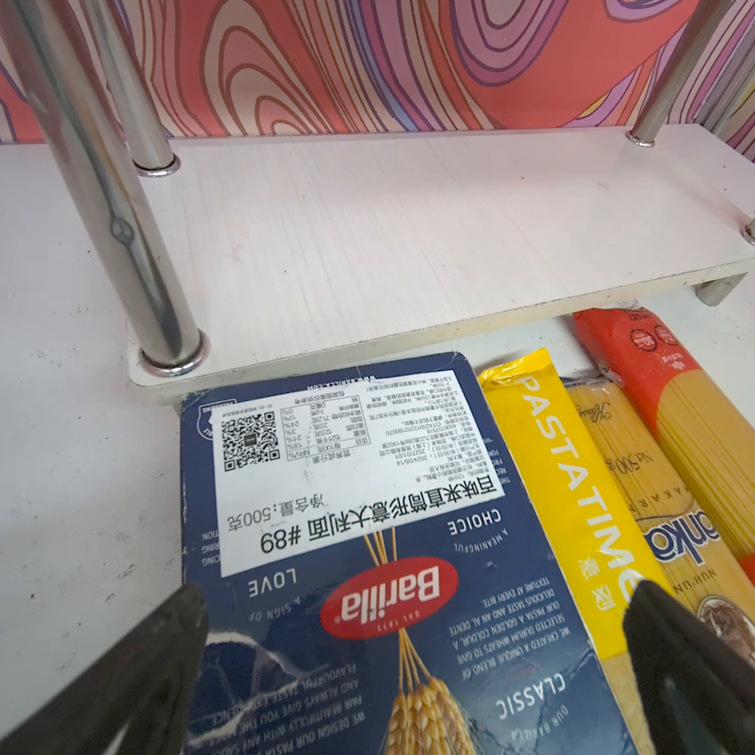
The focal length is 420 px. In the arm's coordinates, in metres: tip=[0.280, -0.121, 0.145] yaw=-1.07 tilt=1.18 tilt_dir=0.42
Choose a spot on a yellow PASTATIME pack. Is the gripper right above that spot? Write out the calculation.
Yellow PASTATIME pack: at (605, 557)
Where the gripper would land: (380, 657)
Offset right in the image ≈ 0.114 m
Offset up in the image ≈ 0.046 m
Image right, in the arm's axes = (cos(yaw), sin(yaw)) = (cos(-1.07), sin(-1.07)) = (0.480, -0.877)
Image up, in the arm's axes = (-sin(yaw), cos(yaw)) = (0.877, 0.480)
Move = offset right * image right + offset up * image up = 0.114 * (0.480, -0.877) + 0.046 * (0.877, 0.480) = (0.095, -0.078) m
Target = tip + move = (0.280, -0.121) + (0.095, -0.078) = (0.375, -0.199) m
Length of the move = sqrt(0.095^2 + (-0.078)^2) = 0.123 m
Lined up (within 0.02 m)? 0.123 >= 0.02, so no
